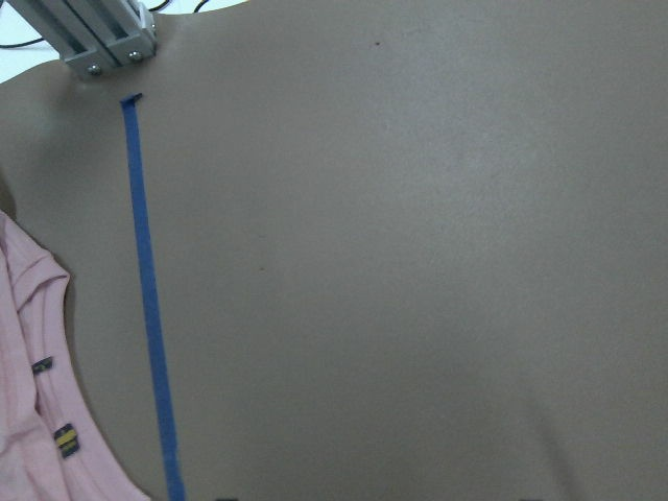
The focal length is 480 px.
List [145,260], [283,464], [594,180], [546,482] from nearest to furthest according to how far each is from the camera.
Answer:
[546,482]
[283,464]
[594,180]
[145,260]

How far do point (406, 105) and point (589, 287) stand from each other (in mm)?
156

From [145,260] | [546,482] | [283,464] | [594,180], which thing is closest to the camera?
[546,482]

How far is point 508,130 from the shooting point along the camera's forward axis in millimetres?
297

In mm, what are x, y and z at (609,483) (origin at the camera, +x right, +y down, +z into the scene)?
(131, 112, 229)

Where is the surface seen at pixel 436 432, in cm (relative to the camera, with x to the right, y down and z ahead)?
(5.2, 9.5, 24.9)

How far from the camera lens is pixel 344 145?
314 mm

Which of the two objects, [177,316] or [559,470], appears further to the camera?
[177,316]

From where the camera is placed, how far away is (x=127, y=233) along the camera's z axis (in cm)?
32.1

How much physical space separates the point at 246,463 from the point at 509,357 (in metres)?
0.152

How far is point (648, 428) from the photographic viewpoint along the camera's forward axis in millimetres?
234

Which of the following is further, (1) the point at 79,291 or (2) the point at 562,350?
(1) the point at 79,291

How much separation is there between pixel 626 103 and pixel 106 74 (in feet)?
1.185

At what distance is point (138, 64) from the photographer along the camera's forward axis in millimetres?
365

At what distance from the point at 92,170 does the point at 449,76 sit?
0.255m

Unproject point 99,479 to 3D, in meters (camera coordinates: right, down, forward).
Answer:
(-0.132, 0.129, 0.269)

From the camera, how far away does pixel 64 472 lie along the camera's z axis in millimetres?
272

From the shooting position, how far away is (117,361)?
0.959 feet

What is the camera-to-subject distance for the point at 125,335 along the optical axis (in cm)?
29.7

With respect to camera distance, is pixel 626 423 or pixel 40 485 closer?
pixel 626 423

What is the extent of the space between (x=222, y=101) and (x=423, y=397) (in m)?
0.238

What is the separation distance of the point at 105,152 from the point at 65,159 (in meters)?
0.032

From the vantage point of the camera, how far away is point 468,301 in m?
0.268
